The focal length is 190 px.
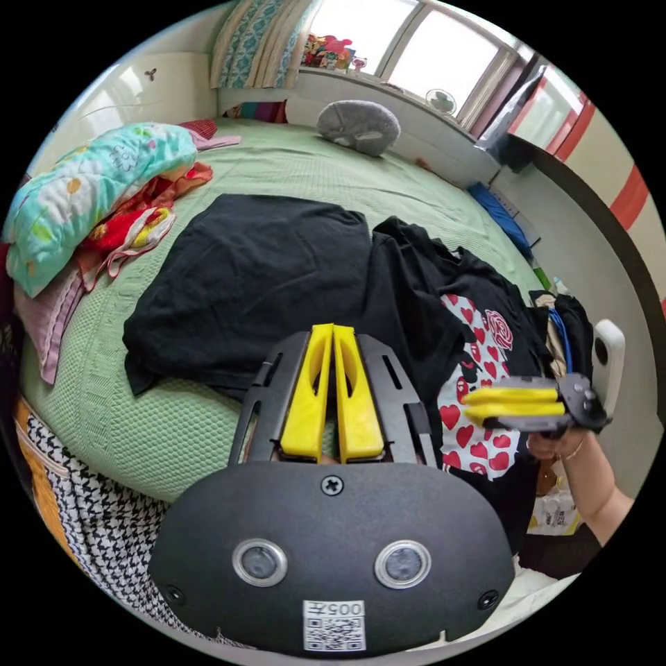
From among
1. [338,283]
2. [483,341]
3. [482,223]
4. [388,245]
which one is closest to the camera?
[338,283]

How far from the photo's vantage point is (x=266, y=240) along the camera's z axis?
28.2cm

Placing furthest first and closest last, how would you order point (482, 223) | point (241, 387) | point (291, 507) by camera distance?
point (482, 223) > point (241, 387) > point (291, 507)

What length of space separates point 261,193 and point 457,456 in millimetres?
694

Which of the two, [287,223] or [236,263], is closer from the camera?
[236,263]

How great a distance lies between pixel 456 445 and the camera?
27.1 cm

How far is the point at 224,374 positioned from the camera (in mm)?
207

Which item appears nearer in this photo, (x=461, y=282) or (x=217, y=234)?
(x=217, y=234)

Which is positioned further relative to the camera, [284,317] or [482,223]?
[482,223]

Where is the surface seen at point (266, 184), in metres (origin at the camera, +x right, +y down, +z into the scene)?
(-0.189, -0.412, 0.410)

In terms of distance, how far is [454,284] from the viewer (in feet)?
1.335

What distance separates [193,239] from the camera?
0.773ft

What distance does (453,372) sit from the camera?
318 mm

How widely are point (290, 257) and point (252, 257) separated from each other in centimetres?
5.9

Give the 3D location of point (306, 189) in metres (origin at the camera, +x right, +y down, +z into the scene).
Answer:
(-0.079, -0.394, 0.429)

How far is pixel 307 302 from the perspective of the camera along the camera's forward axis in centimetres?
26.9

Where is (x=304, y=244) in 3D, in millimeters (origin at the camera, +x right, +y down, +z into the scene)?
(-55, -158, 310)

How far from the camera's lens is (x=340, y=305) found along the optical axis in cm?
28.0

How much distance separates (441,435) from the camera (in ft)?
0.878

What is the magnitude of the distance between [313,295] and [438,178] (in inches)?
67.39

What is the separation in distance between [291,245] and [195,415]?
0.943 feet

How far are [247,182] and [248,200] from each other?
6.24 inches

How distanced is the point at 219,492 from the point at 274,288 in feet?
0.803
